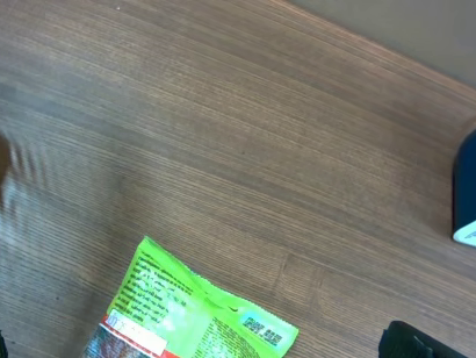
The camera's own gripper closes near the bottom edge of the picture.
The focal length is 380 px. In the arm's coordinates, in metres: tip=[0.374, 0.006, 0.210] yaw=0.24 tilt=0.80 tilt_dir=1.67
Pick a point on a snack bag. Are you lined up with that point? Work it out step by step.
Snack bag: pixel (187, 343)
Spot straight below the gripper: (154, 341)
Offset right in the picture ≈ 0.023 m
Offset up in the picture ≈ -0.002 m
Picture right, in the arm's axes = (cos(yaw), sin(yaw)) = (cos(0.24), sin(0.24)) = (0.971, 0.238)
Picture up, in the arm's axes = (-sin(yaw), cos(yaw)) = (-0.238, 0.971)
Move = offset right × picture right + offset up × picture up = 0.023 × (0.971, 0.238) + (-0.002) × (-0.238, 0.971) = (0.023, 0.004) m
New position = tip + move = (0.374, 0.006) + (0.023, 0.004) = (0.397, 0.010) m
Length of the move = √(0.023² + 0.004²) = 0.023 m
Lined up (within 0.02 m)? 0.023 ≥ 0.02, so no
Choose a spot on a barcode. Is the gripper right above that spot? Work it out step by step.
Barcode: pixel (254, 326)
Spot straight below the gripper: (154, 341)
Offset right in the picture ≈ 0.076 m
Offset up in the picture ≈ 0.012 m
Picture right, in the arm's axes = (cos(yaw), sin(yaw)) = (cos(0.24), sin(0.24)) = (0.971, 0.238)
Picture up, in the arm's axes = (-sin(yaw), cos(yaw)) = (-0.238, 0.971)
Move = offset right × picture right + offset up × picture up = 0.076 × (0.971, 0.238) + 0.012 × (-0.238, 0.971) = (0.071, 0.030) m
New position = tip + move = (0.374, 0.006) + (0.071, 0.030) = (0.445, 0.036) m
Length of the move = √(0.071² + 0.030²) = 0.077 m
Lined up (within 0.02 m)? 0.077 ≥ 0.02, so no
